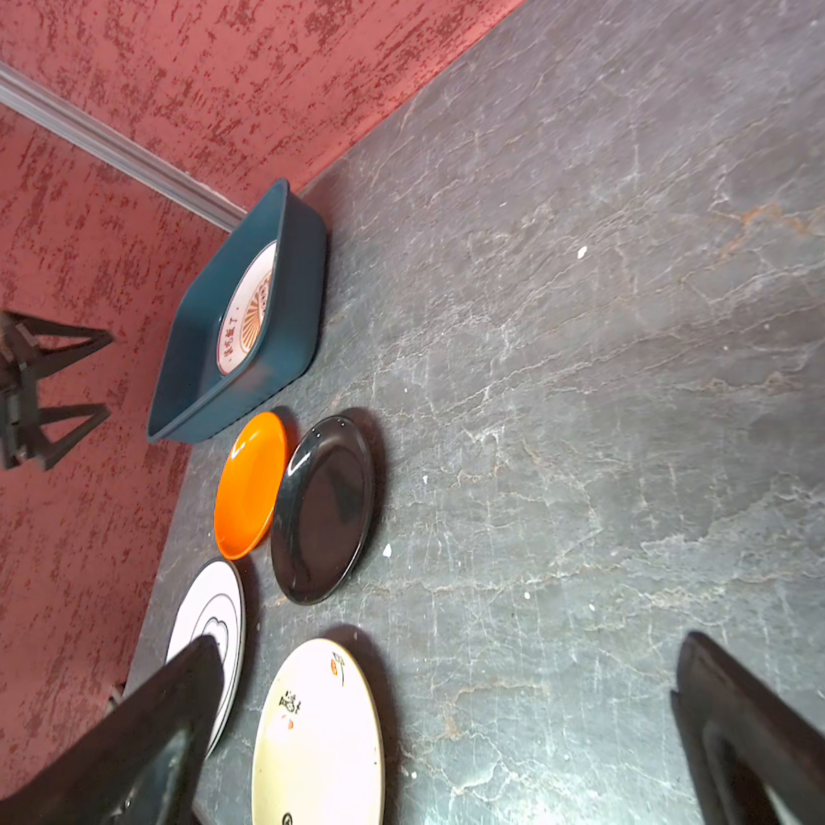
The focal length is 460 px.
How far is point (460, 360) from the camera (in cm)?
35.3
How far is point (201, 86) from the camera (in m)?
0.613
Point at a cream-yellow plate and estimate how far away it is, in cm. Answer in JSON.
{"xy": [318, 760], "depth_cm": 33.1}
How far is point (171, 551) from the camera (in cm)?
65.6
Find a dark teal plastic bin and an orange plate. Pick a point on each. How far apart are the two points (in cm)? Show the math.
Dark teal plastic bin: pixel (203, 399), depth ≈ 52.0 cm
Orange plate: pixel (258, 456), depth ≈ 52.9 cm
Gap in the image plane ≈ 8.4 cm
Depth gap = 52.9 - 52.0 = 0.9 cm
Straight-line distance = √(gap in the image plane² + depth gap²) = √(8.4² + 0.9²) = 8.4 cm
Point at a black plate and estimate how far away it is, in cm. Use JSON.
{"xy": [327, 488], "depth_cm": 41.7}
